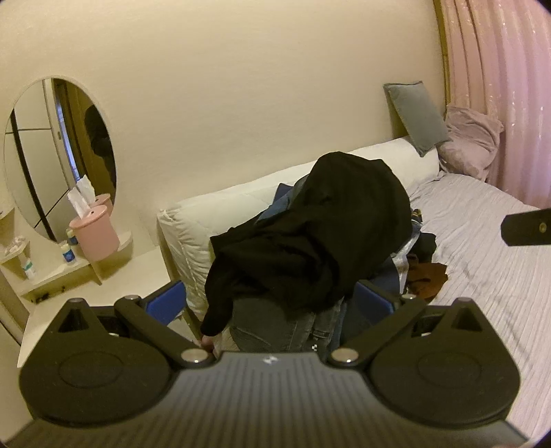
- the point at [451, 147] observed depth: 110.8 centimetres
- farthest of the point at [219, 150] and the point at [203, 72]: the point at [219, 150]
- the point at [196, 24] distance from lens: 69.6 centimetres
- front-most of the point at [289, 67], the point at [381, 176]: the point at [381, 176]
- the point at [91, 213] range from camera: 80.9 centimetres
